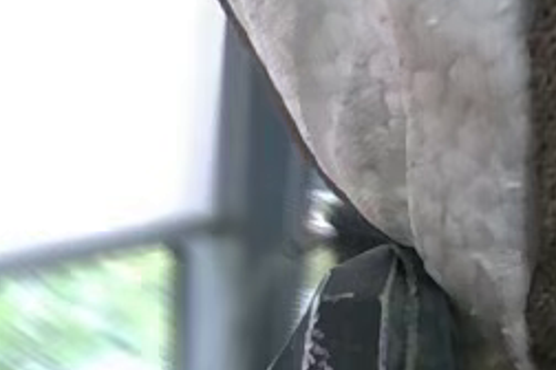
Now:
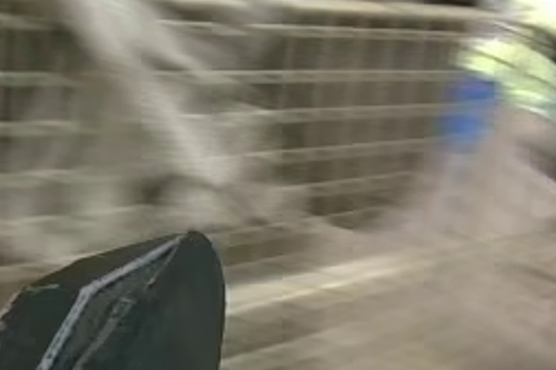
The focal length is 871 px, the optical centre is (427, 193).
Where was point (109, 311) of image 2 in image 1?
on the gripper
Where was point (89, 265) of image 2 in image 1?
on the gripper
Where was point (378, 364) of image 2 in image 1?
out of view
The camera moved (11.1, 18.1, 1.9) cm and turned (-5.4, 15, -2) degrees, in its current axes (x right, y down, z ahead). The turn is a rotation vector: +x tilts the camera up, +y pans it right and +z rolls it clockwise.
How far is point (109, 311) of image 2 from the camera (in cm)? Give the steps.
Same point in image 1: it moves with the camera, so can't triangulate
Estimated depth ≈ 7.2 cm
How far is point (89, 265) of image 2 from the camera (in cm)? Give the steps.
Same point in image 1: it moves with the camera, so can't triangulate
Estimated depth ≈ 7.9 cm
